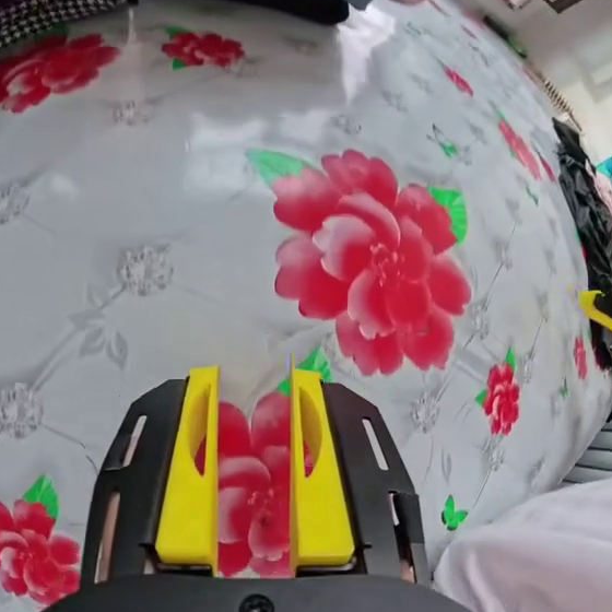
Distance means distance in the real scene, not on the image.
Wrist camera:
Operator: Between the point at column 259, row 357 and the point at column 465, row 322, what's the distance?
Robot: about 9.0 inches
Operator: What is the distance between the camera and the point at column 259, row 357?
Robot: about 8.4 inches
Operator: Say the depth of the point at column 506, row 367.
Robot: about 13.2 inches
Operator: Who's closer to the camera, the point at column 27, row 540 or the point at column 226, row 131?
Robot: the point at column 27, row 540
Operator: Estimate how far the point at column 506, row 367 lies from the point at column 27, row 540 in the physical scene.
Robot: about 19.8 inches
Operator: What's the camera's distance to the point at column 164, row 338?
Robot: about 7.5 inches
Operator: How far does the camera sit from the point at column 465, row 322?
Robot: about 12.3 inches
